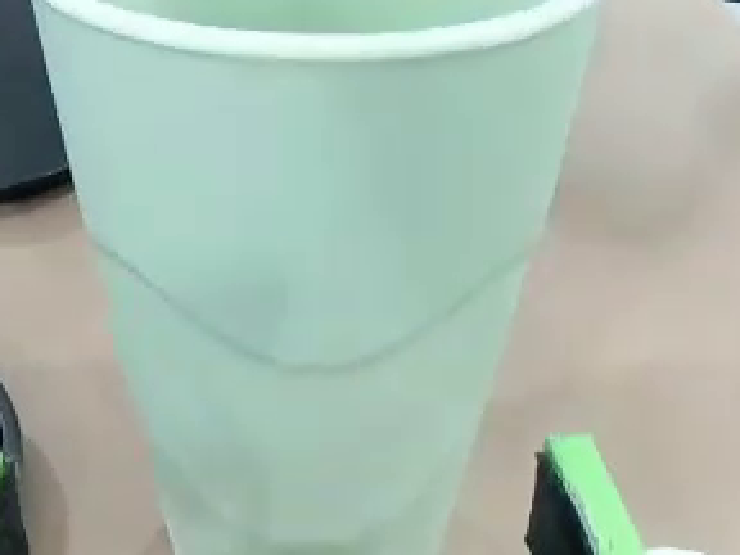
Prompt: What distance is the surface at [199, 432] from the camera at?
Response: about 6.0in

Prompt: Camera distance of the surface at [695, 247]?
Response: about 13.0in

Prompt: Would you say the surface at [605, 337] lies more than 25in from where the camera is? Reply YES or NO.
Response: NO

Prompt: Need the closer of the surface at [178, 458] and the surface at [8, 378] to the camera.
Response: the surface at [178, 458]

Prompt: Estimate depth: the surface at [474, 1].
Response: about 6.6in

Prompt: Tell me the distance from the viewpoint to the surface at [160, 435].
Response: about 6.5in

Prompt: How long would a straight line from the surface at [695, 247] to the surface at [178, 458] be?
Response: about 9.1in

